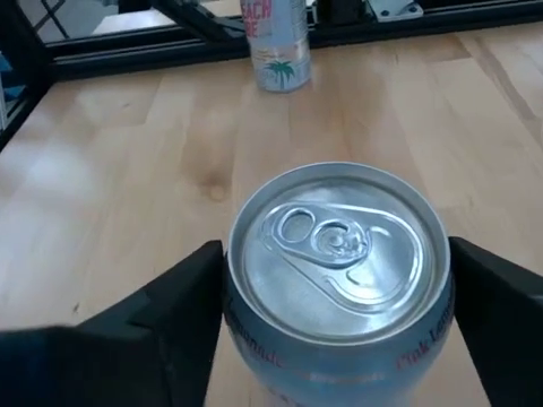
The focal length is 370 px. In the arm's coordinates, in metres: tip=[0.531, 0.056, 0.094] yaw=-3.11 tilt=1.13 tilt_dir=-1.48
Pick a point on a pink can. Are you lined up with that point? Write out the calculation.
Pink can: pixel (334, 295)
Spot straight below the gripper: (334, 267)
Gap right in the picture ≈ -0.001 m
Gap up in the picture ≈ -0.019 m
Picture right, in the arm's axes = (cos(yaw), sin(yaw)) = (cos(-3.11), sin(-3.11)) = (-1.000, -0.032)
Picture up, in the arm's axes = (-sin(yaw), cos(yaw)) = (0.032, -1.000)
Move = gap right · picture right + gap up · picture up = -0.001 · (-1.000, -0.032) + (-0.019) · (0.032, -1.000) = (0.000, 0.019) m
Goal = tip + move = (0.531, 0.056) + (0.000, 0.019) = (0.531, 0.075) m
Distance to move = √(0.000² + 0.019²) = 0.019 m
Lined up (within 0.02 m)? 0.019 < 0.02, so yes
